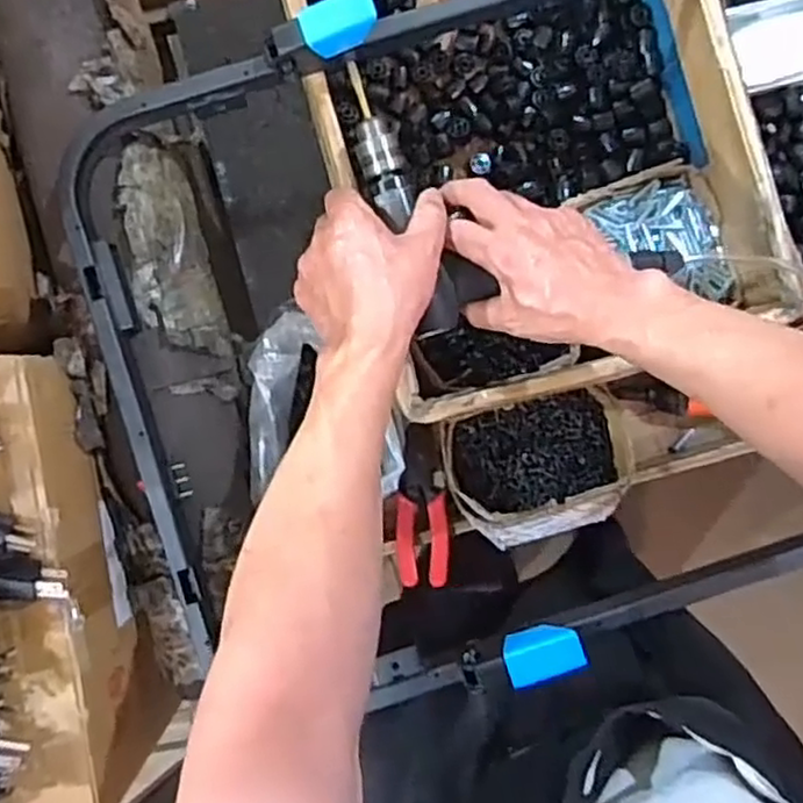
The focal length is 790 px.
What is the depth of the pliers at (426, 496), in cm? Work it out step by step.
Edge pixels: (413, 424), (413, 589)
Physical size parallel to the image plane ≈ 17.0 cm
Size in the image = 589 − 424 = 165 px
Depth = focal length × physical size ÷ size in the image = 790 × 17.0 ÷ 165 = 81.4 cm
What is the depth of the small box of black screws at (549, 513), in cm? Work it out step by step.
Edge pixels: (449, 492), (632, 443)
Physical size parallel to the image plane ≈ 18.6 cm
Size in the image = √((632 − 449)² + (492 − 443)²) = 189 px
Depth = focal length × physical size ÷ size in the image = 790 × 18.6 ÷ 189 = 77.7 cm
